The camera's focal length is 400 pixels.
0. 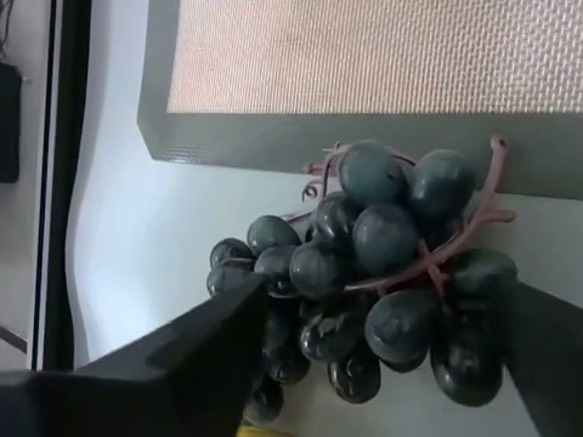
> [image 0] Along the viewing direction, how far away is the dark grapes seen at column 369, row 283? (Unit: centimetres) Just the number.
11.0
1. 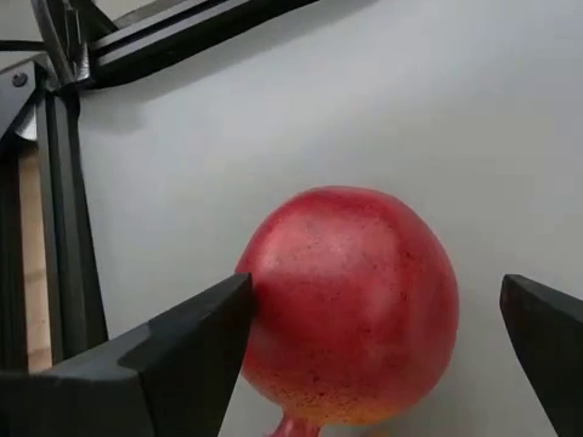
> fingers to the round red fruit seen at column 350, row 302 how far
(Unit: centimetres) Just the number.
1.0
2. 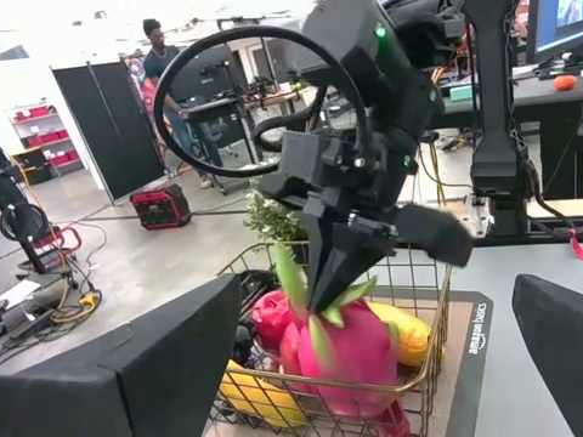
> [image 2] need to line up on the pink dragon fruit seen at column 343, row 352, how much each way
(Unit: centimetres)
left: 1.1, down: 15.4
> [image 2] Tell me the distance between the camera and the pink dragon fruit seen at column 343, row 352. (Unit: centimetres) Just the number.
32.0
